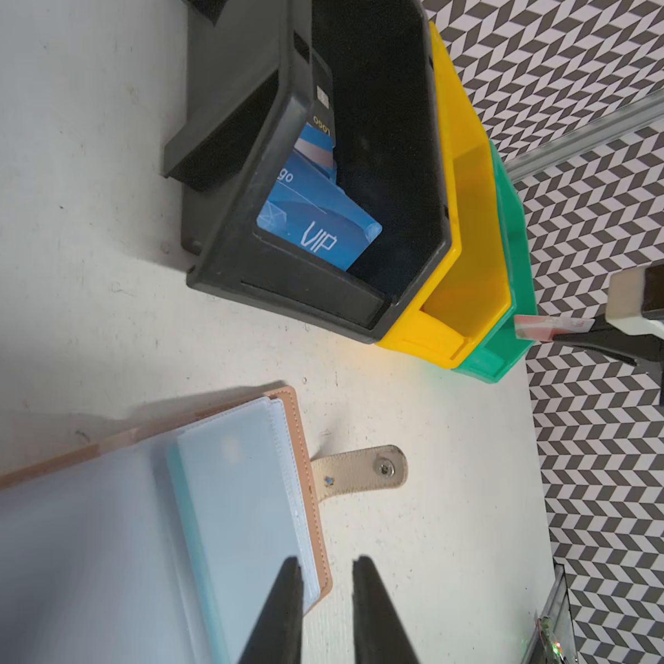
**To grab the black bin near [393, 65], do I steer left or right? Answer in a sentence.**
Relative to the end effector, the black bin near [393, 65] falls on the right.

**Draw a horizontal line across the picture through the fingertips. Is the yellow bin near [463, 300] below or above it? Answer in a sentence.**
The yellow bin near [463, 300] appears above the fingertips in the picture.

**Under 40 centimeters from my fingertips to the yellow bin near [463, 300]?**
yep

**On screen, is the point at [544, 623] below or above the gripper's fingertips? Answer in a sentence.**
In the picture, the point at [544, 623] is below the gripper's fingertips.

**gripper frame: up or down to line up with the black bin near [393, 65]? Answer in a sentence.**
In the tool frame, pointing straight at the black bin near [393, 65] requires the gripper to move up.

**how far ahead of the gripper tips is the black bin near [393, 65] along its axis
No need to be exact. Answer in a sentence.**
The black bin near [393, 65] lies ahead of the gripper tips, along the gripper axis, by 21 centimeters.

